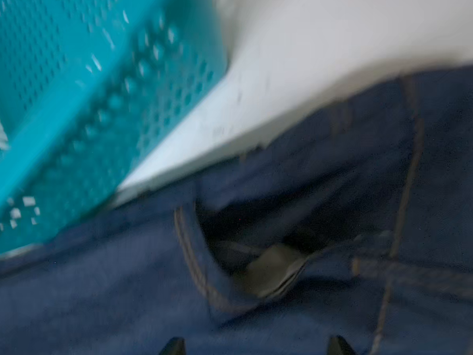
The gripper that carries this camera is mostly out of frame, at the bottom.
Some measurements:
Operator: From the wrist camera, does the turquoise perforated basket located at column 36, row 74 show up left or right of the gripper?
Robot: Left
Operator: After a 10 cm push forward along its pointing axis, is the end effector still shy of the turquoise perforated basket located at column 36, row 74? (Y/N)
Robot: Y
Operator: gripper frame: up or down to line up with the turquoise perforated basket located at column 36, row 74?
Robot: Up
